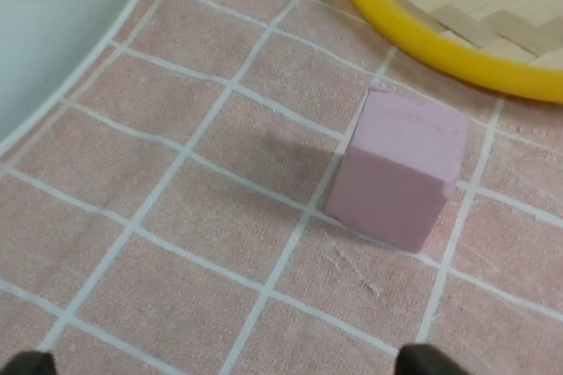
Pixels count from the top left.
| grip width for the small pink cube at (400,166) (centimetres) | 3.4 |
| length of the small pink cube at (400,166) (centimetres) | 4.8 |
